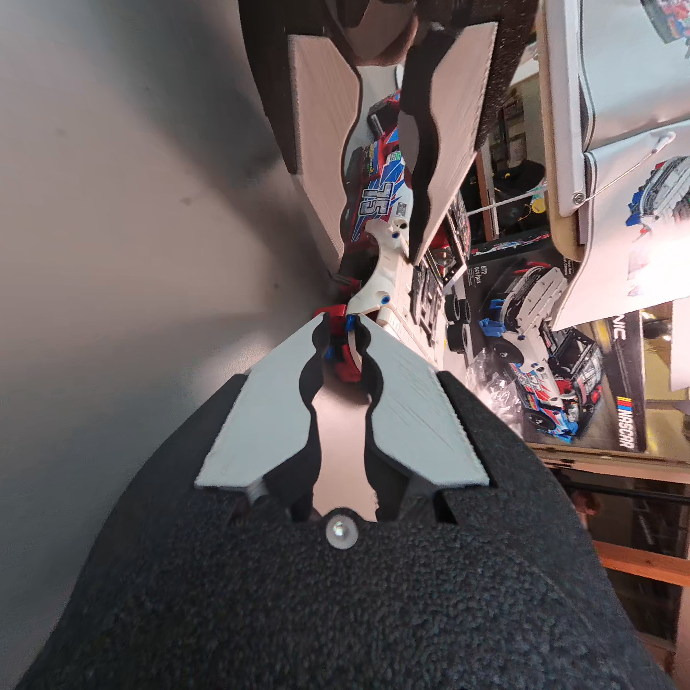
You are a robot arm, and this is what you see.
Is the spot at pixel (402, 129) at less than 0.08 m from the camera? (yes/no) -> no
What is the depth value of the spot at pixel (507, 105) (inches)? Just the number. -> 119.0
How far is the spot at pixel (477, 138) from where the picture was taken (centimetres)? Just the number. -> 12.5
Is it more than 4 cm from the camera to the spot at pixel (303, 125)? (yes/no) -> yes
